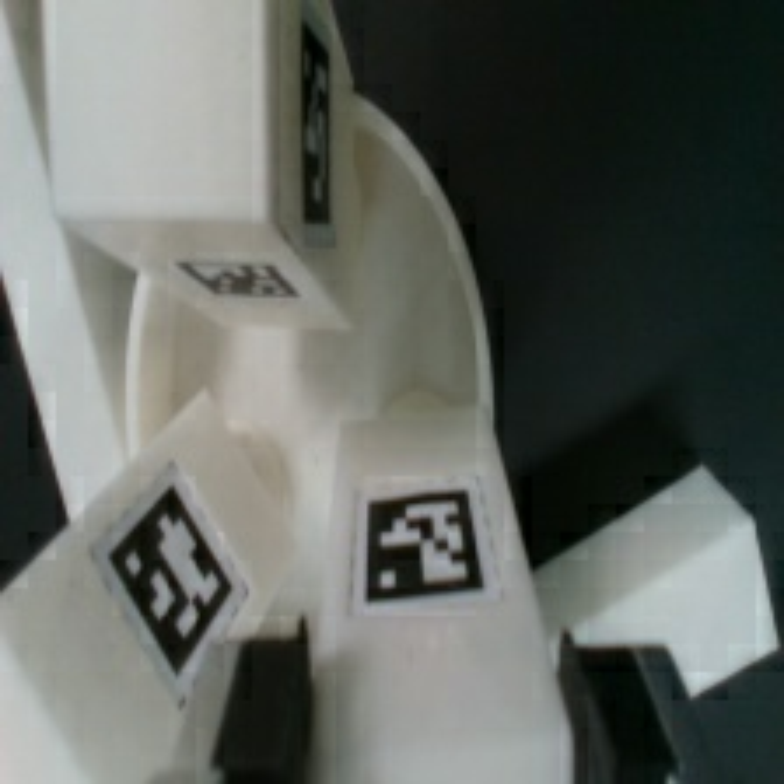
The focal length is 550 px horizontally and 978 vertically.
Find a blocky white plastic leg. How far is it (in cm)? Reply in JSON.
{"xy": [684, 572], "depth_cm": 13.8}
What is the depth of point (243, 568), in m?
0.136
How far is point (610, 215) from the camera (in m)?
0.162
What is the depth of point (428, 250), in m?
0.158
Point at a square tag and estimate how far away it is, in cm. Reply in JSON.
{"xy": [176, 586], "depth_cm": 12.2}
